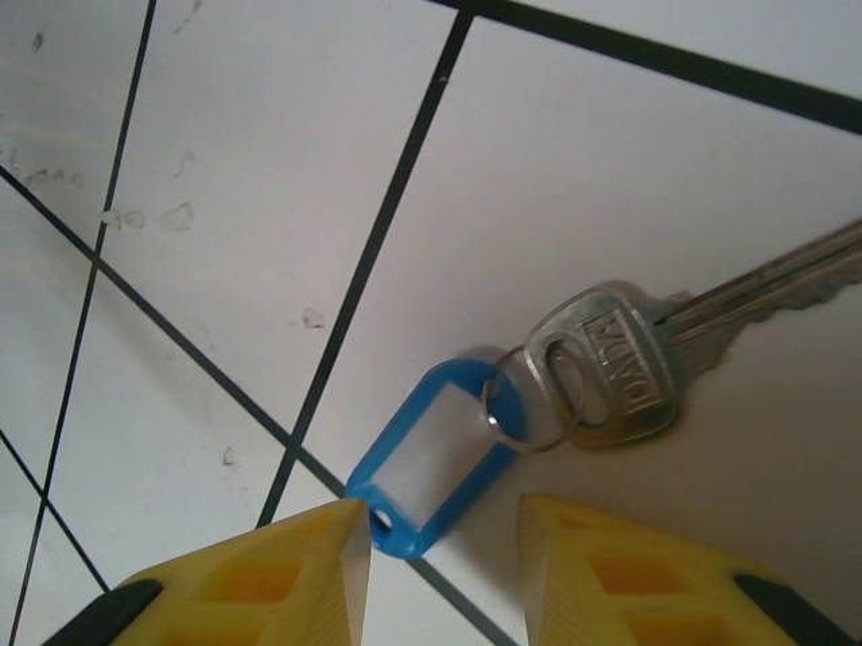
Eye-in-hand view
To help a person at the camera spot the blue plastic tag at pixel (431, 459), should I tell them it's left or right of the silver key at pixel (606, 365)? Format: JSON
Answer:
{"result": "left"}
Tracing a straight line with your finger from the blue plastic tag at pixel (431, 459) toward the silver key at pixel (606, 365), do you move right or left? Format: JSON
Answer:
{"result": "right"}
